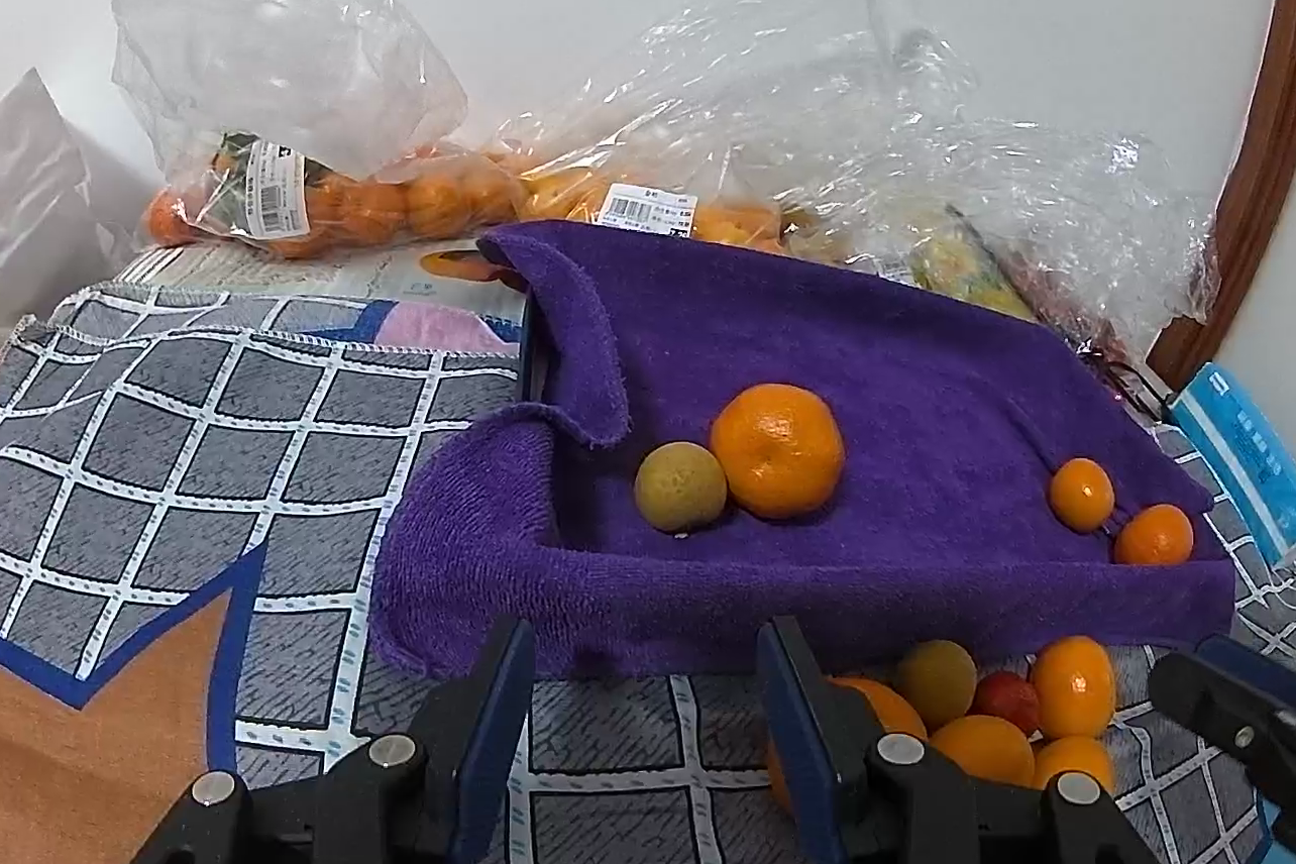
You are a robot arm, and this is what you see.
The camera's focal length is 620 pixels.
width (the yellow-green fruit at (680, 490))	0.03 m
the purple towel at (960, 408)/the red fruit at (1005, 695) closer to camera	the red fruit
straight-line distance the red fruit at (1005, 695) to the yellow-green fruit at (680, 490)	0.12 m
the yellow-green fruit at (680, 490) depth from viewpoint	0.18 m
